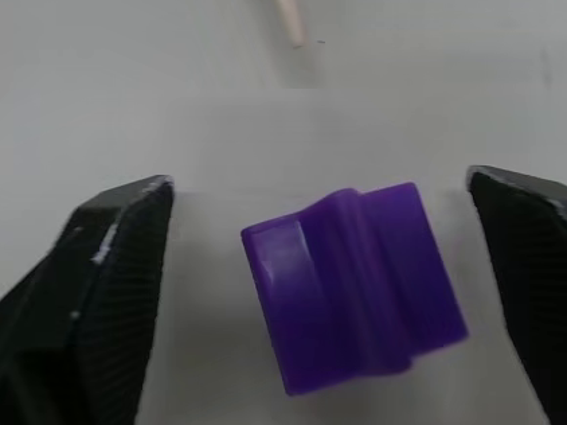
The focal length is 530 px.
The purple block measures 0.031 m across.
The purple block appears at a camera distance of 0.085 m.
